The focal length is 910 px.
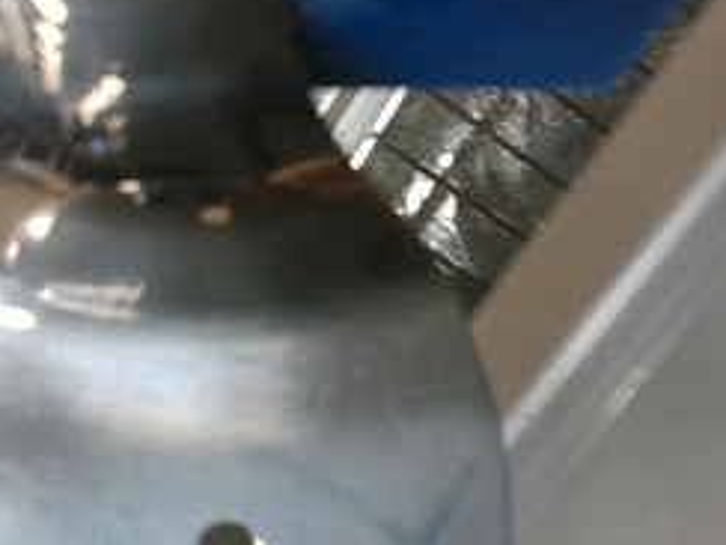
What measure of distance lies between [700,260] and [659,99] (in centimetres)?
2.5

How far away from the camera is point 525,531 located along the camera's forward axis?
0.489 ft

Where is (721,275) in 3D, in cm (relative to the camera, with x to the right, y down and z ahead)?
(5.3, 0.0, 13.4)

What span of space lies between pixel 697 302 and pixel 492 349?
3.3 cm

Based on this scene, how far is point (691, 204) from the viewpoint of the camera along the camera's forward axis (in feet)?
0.433

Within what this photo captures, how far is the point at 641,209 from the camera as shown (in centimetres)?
13.6

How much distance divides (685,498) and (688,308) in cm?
3.3

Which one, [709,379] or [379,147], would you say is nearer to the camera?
[709,379]

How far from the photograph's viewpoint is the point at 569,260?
0.470 feet

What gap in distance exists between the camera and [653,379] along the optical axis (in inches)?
5.51

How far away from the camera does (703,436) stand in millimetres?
143

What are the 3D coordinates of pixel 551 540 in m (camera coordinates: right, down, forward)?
(0.031, 0.043, 0.150)

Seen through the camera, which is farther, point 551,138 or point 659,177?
point 551,138

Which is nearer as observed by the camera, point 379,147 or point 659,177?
point 659,177

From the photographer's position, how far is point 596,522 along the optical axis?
14.8 centimetres

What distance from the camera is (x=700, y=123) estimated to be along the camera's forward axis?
0.132 metres

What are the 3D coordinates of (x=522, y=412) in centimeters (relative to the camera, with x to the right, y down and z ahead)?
(2.5, 2.2, 14.3)

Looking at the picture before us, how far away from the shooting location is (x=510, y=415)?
144mm

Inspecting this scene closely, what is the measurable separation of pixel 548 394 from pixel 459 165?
0.170m

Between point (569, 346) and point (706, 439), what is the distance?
2.7 centimetres
